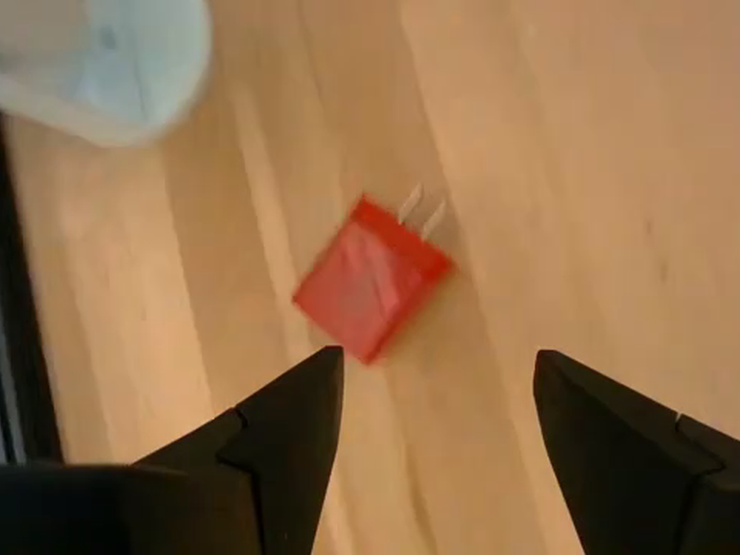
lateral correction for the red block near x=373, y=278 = left
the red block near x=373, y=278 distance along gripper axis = 9 cm
